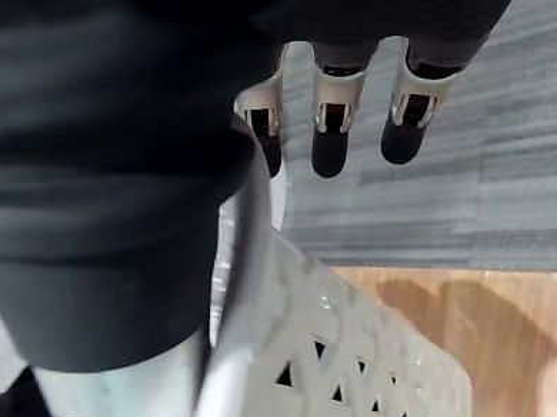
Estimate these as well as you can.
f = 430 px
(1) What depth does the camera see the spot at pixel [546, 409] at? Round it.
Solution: ~0.22m.
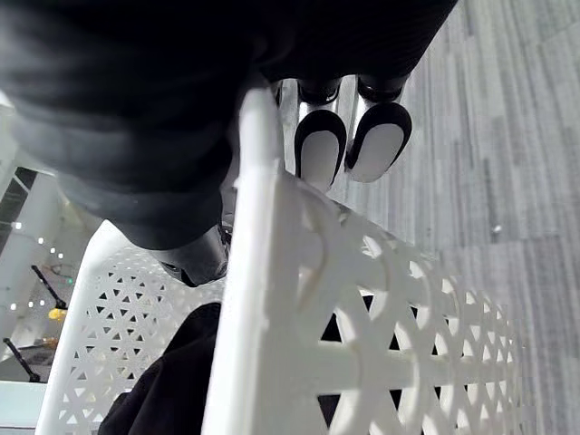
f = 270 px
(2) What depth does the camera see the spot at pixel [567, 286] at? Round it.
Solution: ~0.46m.
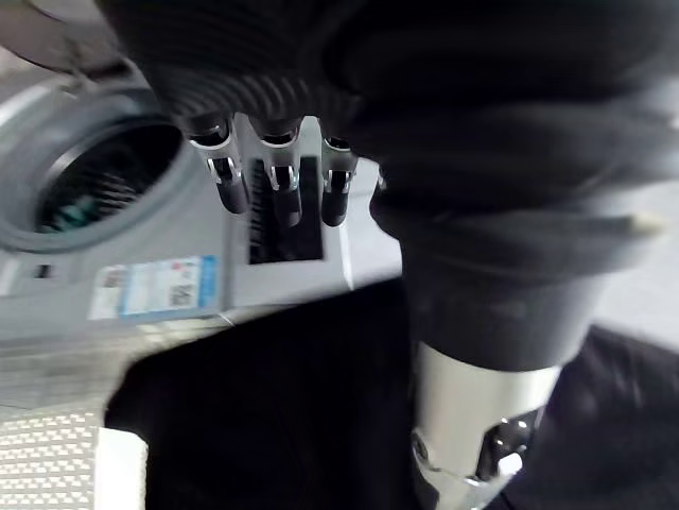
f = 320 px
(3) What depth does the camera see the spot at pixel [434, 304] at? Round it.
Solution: ~0.07m.
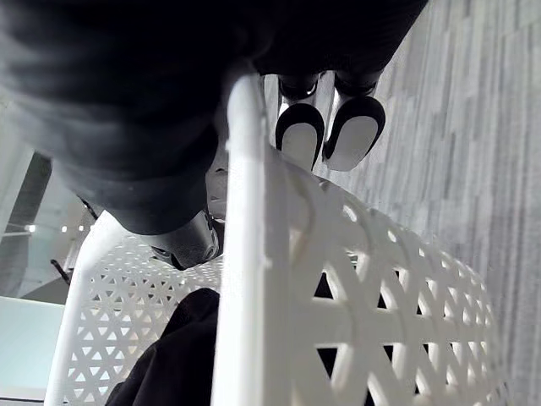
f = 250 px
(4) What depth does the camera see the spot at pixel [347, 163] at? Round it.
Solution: ~0.13m.
